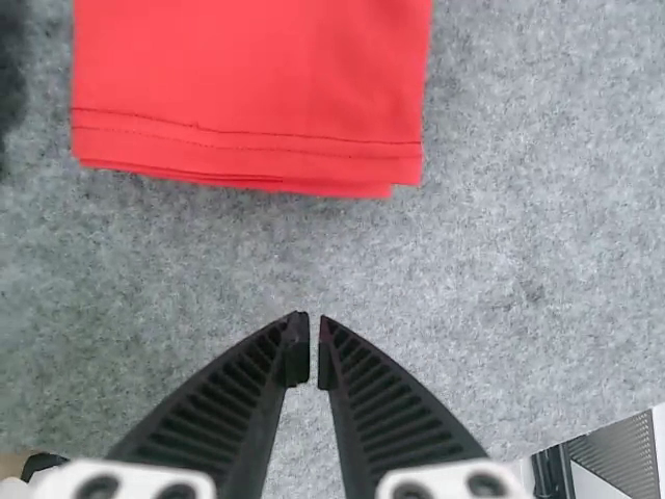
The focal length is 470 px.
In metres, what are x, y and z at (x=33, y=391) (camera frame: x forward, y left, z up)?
(0.203, 0.134, -0.061)

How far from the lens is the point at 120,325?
0.211 m

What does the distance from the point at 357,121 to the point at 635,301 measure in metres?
0.226

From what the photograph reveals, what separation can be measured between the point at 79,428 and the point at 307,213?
0.141 m

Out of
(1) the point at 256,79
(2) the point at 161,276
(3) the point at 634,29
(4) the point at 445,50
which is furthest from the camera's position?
(3) the point at 634,29

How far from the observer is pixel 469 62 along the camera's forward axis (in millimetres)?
245

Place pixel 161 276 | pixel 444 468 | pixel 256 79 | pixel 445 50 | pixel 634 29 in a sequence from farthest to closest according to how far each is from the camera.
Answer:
pixel 634 29
pixel 445 50
pixel 161 276
pixel 256 79
pixel 444 468

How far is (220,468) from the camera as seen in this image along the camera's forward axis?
7.8 cm

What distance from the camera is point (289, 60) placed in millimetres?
190

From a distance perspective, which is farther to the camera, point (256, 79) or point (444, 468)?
point (256, 79)

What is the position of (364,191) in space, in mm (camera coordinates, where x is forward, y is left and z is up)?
(217, -10, 27)

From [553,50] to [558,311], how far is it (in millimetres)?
150

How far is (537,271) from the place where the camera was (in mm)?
276

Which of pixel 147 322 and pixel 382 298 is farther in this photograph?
pixel 382 298

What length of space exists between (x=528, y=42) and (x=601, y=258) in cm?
13.6

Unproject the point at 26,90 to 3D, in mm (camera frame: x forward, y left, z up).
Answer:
(188, 127, 64)

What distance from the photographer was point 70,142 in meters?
0.195

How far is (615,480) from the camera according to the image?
91.7 centimetres

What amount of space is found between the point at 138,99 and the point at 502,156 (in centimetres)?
18.4

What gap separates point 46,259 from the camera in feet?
0.651

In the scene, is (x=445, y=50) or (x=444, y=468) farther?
(x=445, y=50)

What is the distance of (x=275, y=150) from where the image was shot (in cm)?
19.0

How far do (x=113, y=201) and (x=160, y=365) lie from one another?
3.05 inches
